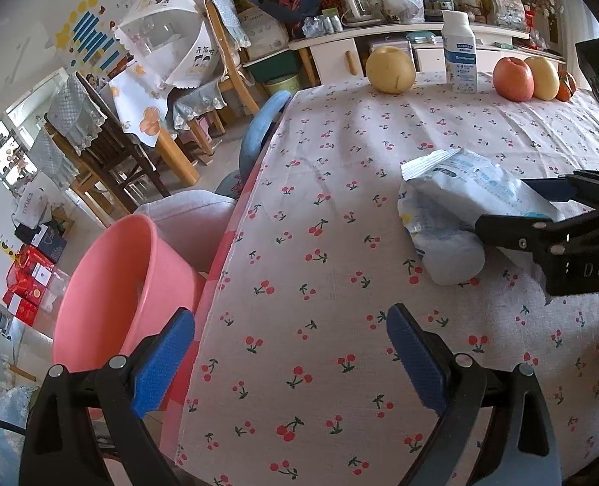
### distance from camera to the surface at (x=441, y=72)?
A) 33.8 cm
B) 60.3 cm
A)

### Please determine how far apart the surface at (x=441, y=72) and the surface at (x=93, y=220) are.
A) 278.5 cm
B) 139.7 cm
A)

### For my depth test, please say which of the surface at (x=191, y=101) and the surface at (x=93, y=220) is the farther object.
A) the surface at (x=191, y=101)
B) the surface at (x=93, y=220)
B)

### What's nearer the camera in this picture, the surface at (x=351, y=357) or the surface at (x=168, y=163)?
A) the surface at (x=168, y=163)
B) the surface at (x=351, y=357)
B)

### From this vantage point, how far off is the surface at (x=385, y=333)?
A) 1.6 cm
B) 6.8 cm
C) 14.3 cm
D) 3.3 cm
C)

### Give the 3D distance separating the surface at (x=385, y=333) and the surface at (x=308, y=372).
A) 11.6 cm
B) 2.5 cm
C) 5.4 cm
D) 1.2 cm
C)

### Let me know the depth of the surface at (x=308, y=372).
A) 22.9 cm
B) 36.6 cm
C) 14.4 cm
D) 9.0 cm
C)

